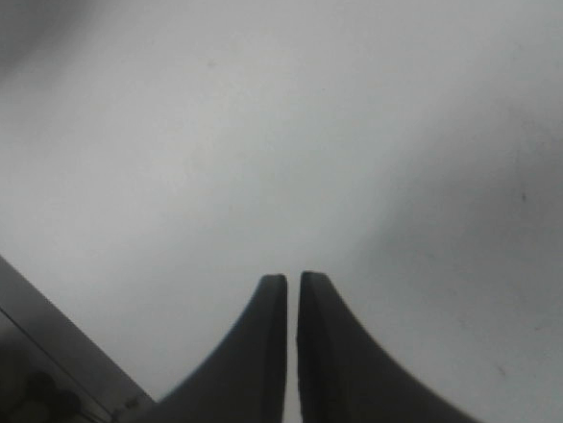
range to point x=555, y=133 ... 0.20 metres
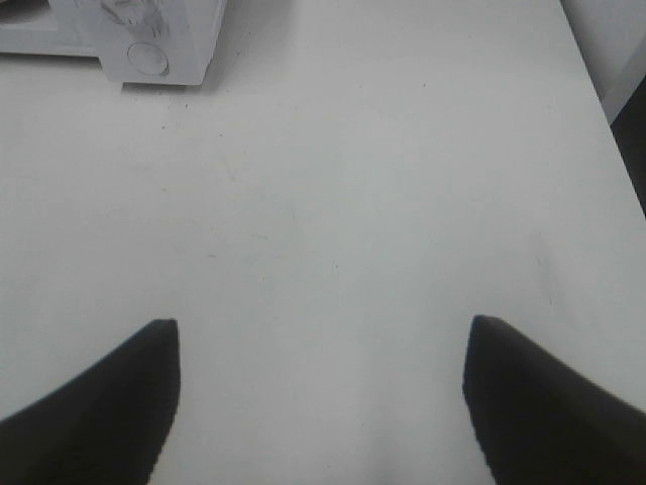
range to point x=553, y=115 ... 0.51 metres
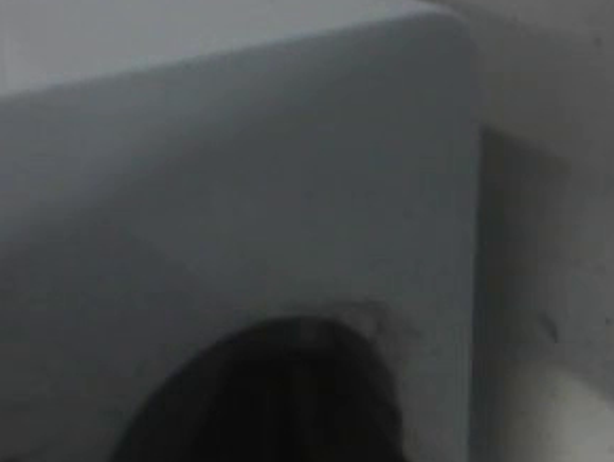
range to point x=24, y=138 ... 0.08 metres
